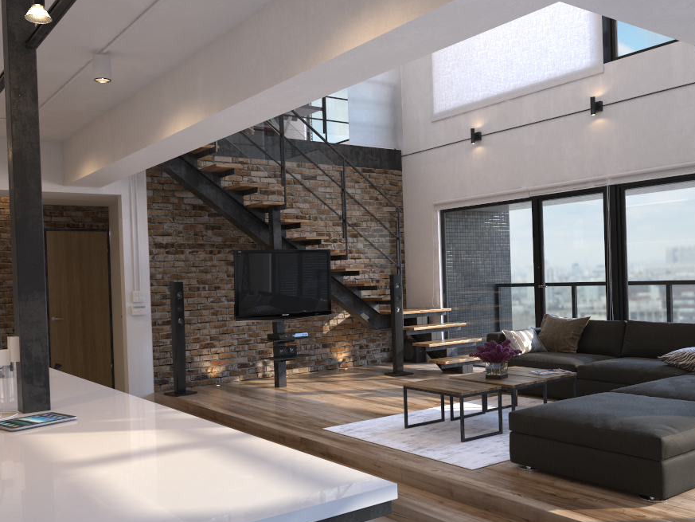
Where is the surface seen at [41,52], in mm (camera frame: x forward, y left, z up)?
(4544, 1925, 1307)

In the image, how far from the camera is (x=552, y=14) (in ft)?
25.7

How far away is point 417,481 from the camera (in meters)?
4.21

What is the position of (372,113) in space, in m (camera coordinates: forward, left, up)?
(9.61, -0.34, 1.99)

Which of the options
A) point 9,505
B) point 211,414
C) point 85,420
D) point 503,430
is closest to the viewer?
point 9,505

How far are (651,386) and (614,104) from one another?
3.56 metres

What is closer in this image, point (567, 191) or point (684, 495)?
point (684, 495)

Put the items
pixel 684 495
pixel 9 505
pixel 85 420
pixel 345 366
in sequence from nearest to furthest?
pixel 9 505 → pixel 85 420 → pixel 684 495 → pixel 345 366

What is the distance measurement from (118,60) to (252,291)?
3.21 meters

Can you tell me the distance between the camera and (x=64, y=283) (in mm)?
8950

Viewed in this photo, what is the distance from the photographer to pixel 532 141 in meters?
8.08

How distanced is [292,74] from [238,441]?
85.2 inches

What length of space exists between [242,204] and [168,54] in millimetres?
3321

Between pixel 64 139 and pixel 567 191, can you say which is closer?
pixel 64 139

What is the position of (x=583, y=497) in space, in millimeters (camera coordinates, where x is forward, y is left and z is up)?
(3602, -1225, -1229)

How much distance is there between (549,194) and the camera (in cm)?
795

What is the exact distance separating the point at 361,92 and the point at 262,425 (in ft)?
17.3

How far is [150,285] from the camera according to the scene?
25.6 ft

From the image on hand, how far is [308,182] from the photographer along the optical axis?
7.90m

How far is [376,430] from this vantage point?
5363 mm

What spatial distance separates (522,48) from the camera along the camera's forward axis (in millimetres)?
8174

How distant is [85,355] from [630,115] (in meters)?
7.01

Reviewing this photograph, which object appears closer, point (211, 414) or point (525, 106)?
point (211, 414)
